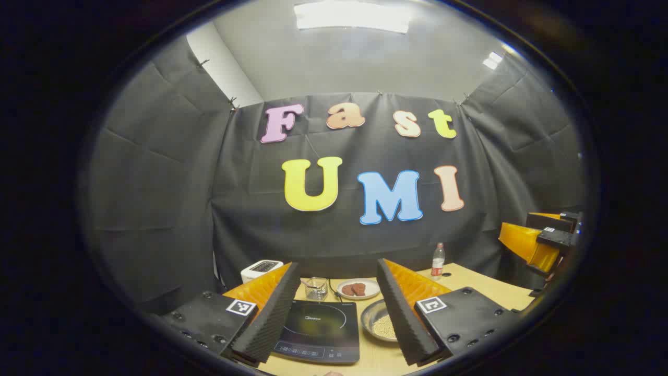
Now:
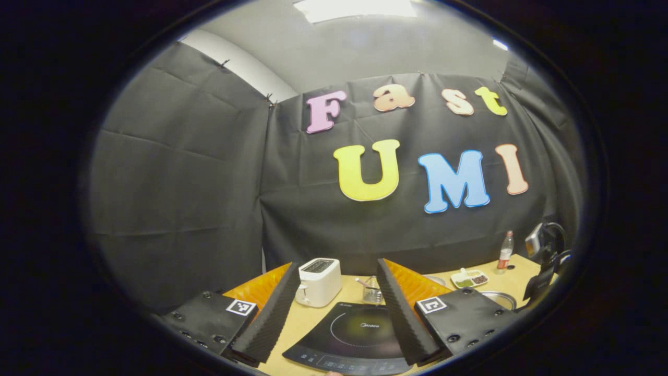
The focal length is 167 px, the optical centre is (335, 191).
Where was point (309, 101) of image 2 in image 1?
[268, 111]
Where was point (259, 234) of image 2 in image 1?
[210, 236]
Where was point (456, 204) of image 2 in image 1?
[389, 218]
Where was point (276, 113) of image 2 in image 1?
[236, 118]
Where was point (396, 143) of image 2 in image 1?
[339, 160]
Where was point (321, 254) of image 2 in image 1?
[266, 256]
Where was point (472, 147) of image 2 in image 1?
[410, 168]
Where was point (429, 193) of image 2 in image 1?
[364, 207]
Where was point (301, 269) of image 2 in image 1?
[249, 269]
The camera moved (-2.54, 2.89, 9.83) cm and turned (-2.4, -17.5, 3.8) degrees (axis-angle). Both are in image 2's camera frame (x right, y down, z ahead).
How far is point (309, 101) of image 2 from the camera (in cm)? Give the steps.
Same point in image 1: (268, 111)
Lens distortion: too large to triangulate
Depth by eye ≈ 108.1 cm
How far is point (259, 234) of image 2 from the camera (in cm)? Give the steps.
Same point in image 1: (210, 236)
Lens distortion: too large to triangulate
Depth by eye ≈ 92.2 cm
